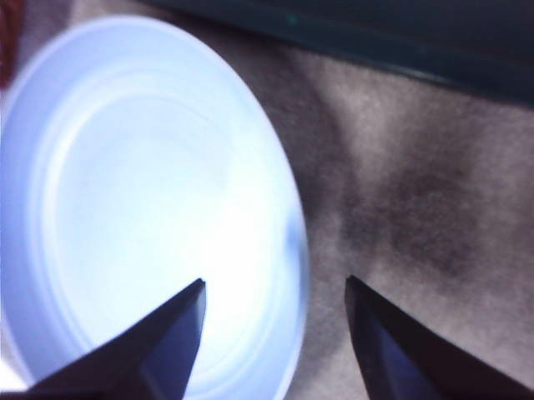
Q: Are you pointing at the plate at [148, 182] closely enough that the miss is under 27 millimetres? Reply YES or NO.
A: NO
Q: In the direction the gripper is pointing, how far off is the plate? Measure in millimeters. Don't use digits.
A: seventy-two millimetres
